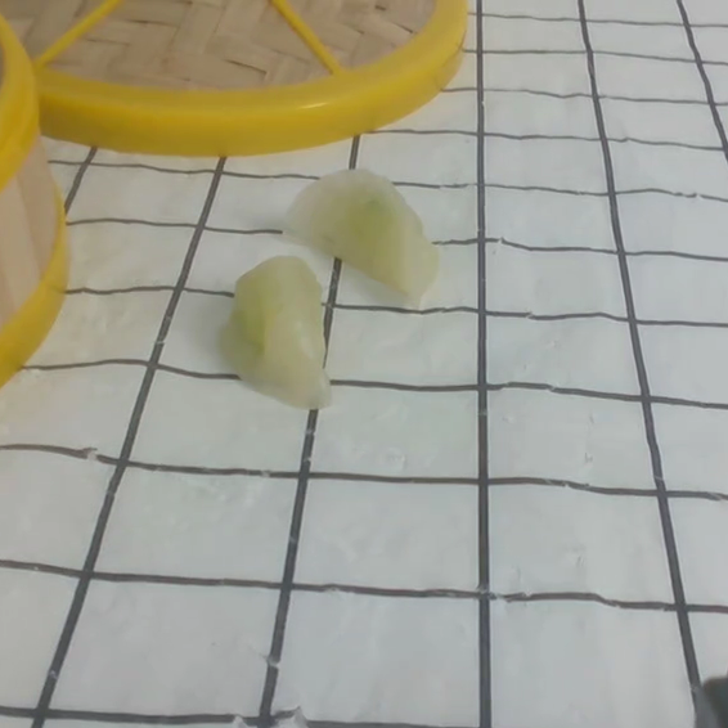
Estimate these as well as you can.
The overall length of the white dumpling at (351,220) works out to five centimetres.
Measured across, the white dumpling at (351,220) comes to three centimetres.
